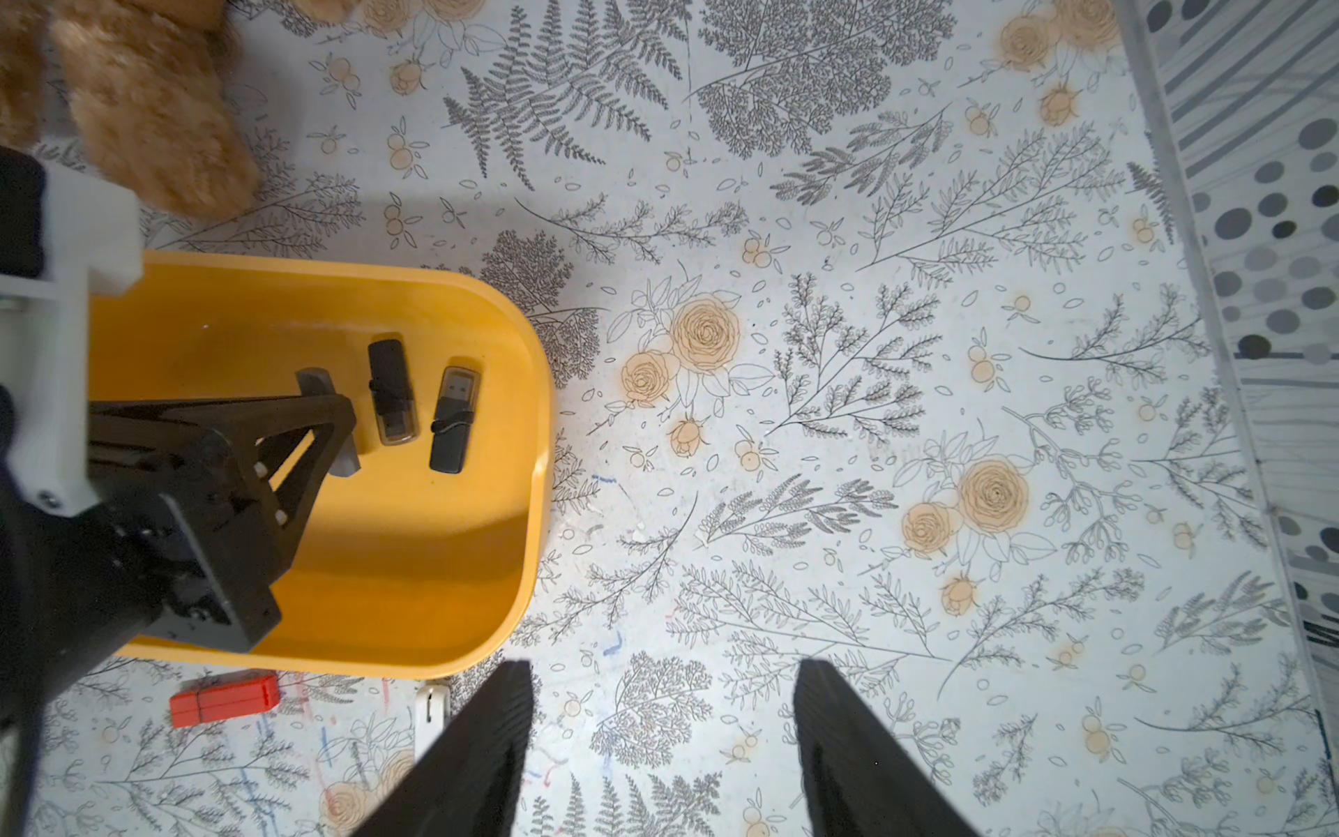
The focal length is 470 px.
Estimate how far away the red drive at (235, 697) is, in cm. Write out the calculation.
True span: about 5.8 cm
Edge pixels: (171, 710), (278, 690)
Apparent span = sqrt((278 - 171)^2 + (710 - 690)^2) = 109 px
Distance = focal length * true span / apparent span = 470 * 5.8 / 109 = 25.0 cm
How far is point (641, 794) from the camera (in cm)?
26.4
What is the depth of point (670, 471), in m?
0.266
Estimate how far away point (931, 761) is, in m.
0.262
